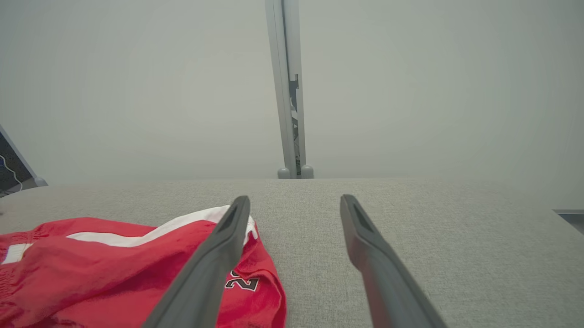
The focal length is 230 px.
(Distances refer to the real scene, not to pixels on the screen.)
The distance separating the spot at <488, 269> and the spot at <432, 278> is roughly 6.1 cm.
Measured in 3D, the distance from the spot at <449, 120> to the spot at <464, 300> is 54.8 cm.
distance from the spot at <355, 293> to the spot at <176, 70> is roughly 66.2 cm
